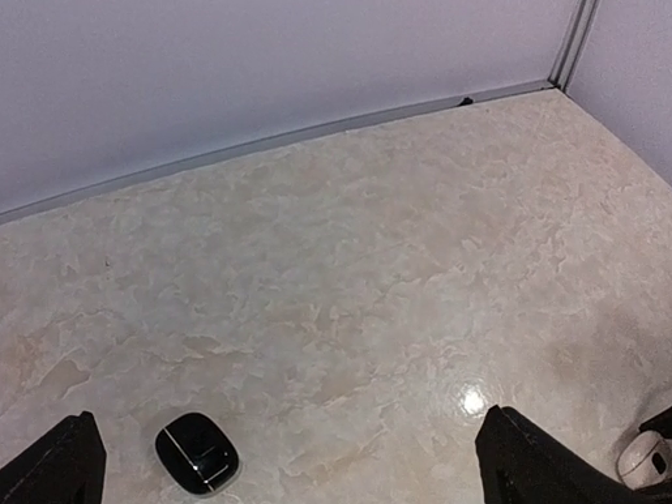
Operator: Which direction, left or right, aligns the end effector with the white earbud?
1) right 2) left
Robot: 1
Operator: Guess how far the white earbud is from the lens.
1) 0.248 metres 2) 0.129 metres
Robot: 1
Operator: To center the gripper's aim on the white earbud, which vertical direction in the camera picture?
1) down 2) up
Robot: 1
